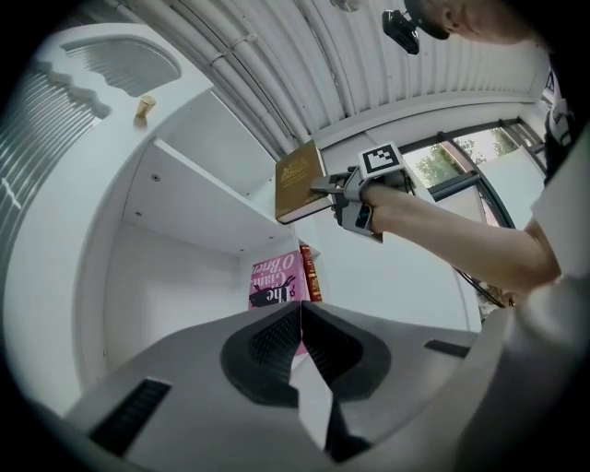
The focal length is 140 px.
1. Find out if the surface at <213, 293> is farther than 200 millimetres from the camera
yes
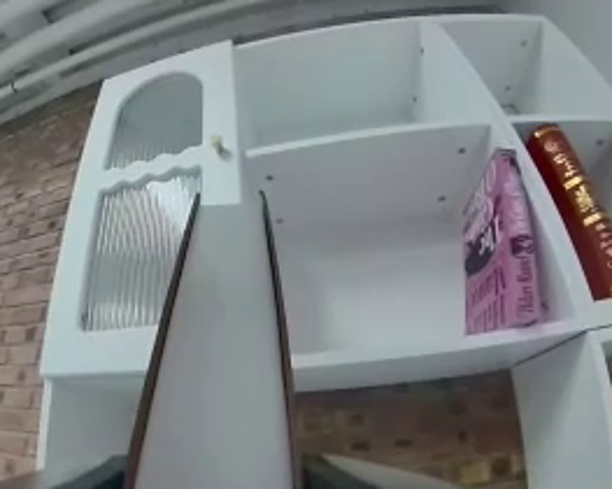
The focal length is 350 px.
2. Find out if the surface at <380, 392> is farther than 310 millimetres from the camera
yes
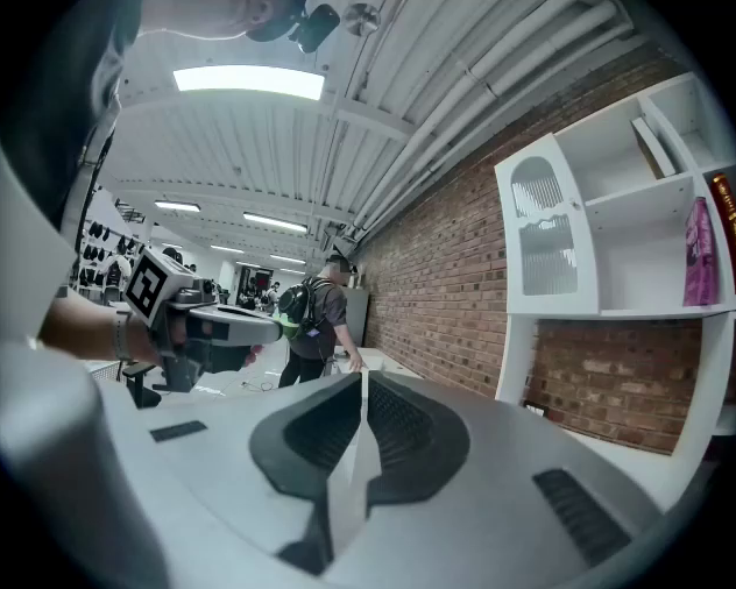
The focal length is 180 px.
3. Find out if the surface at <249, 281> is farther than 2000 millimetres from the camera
yes
